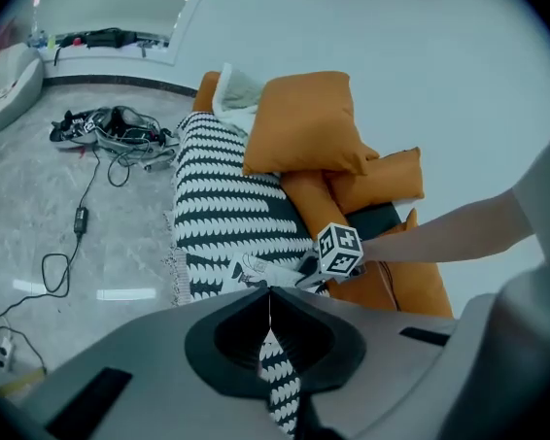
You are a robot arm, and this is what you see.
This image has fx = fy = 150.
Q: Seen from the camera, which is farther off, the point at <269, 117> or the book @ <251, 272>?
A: point at <269, 117>
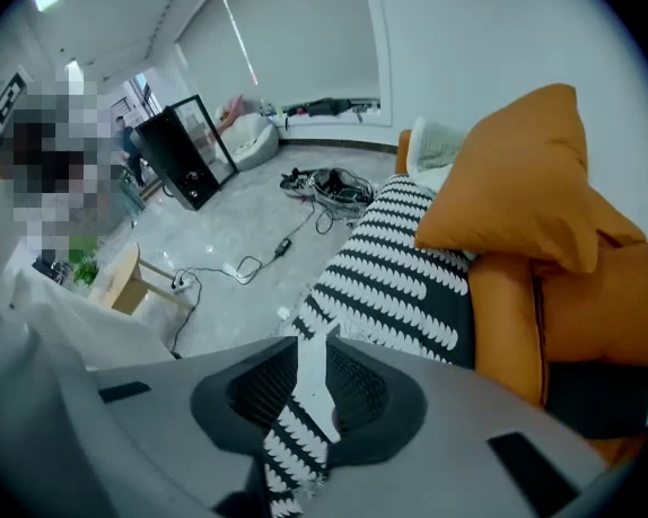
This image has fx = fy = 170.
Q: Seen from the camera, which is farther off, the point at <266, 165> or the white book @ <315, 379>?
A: point at <266, 165>
